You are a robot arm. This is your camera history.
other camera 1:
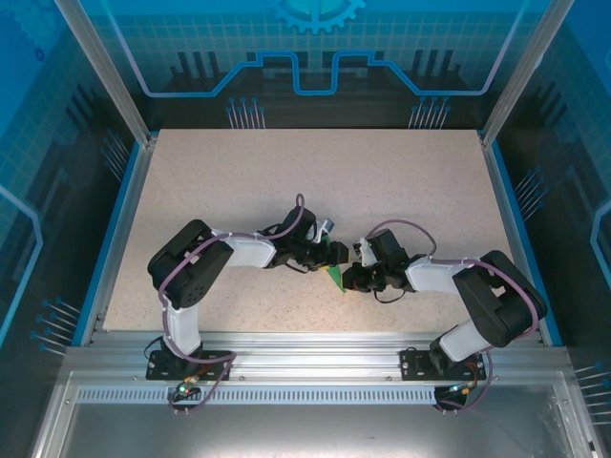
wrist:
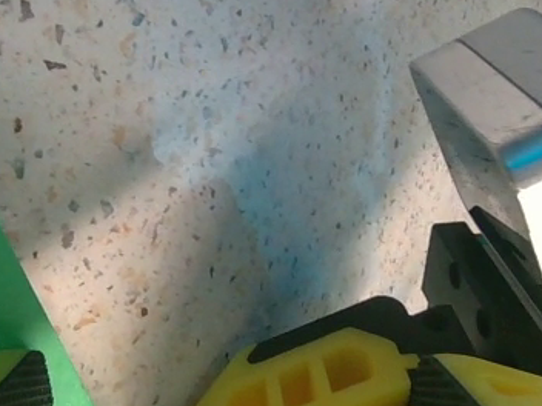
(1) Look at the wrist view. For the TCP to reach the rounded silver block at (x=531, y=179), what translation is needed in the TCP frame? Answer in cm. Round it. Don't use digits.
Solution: Right four centimetres, up three centimetres, forward one centimetre.
